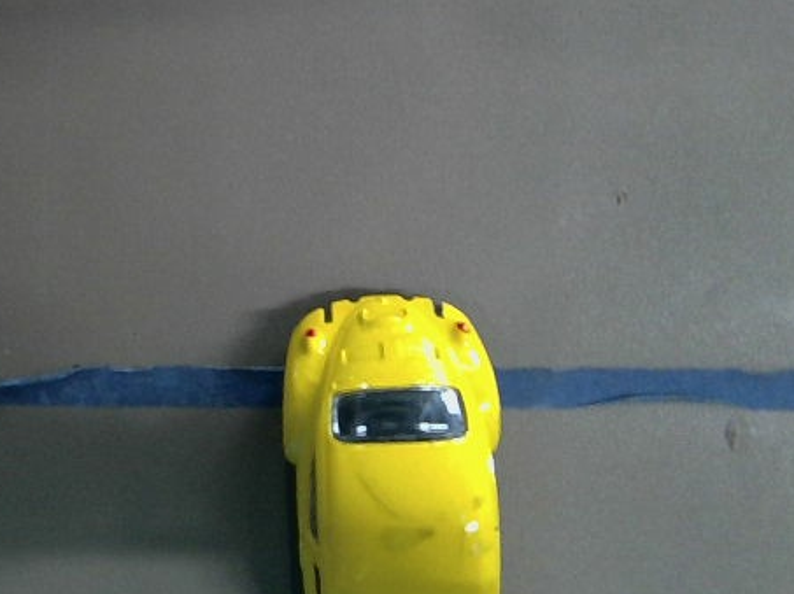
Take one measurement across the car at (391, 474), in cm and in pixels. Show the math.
True size ≈ 4.0 cm
Edges: (295, 476), (495, 473)
Apparent size = sqrt((495 - 295)^2 + (476 - 473)^2) = 200 px
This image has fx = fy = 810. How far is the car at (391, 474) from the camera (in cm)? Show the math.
Distance from the camera = focal length * true size / apparent size = 810 * 4.0 / 200 = 16.2 cm
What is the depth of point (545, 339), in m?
0.190
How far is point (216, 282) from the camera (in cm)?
19.1
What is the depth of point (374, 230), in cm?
19.0
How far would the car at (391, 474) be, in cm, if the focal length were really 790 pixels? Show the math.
Distance from the camera = focal length * true size / apparent size = 790 * 4.0 / 200 = 15.8 cm
